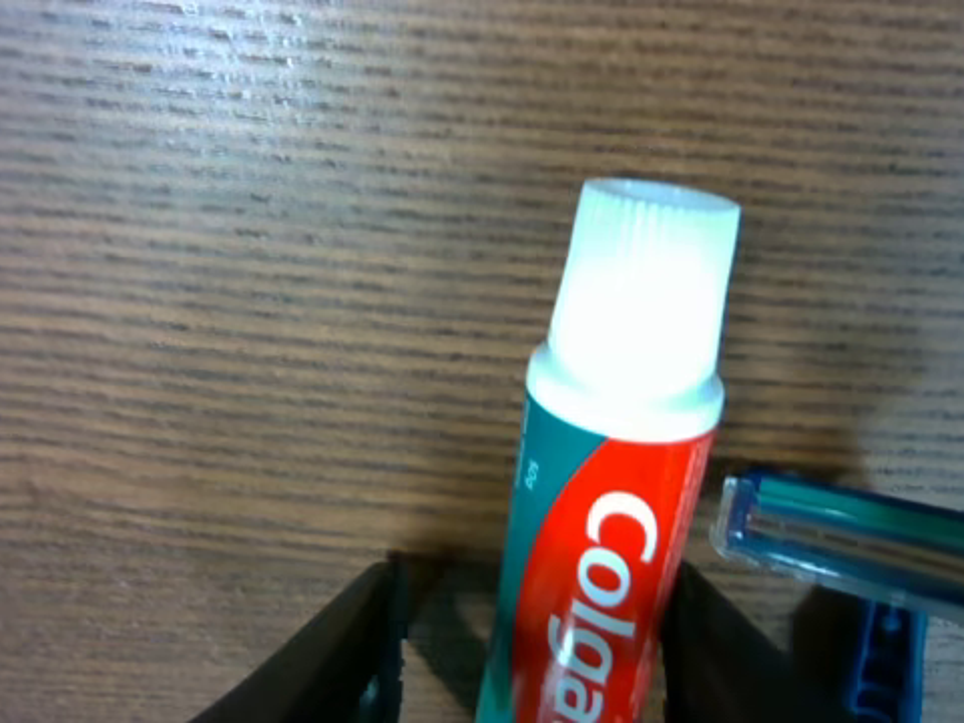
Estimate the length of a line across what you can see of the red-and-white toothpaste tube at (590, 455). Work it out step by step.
Real span ~ 2.1 cm
Edge pixels: (521, 445), (701, 472)
Span in the image = sqrt((701 - 521)**2 + (472 - 445)**2) = 182 px
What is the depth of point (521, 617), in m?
0.082
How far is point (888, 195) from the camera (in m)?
0.079
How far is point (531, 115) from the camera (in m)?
0.078
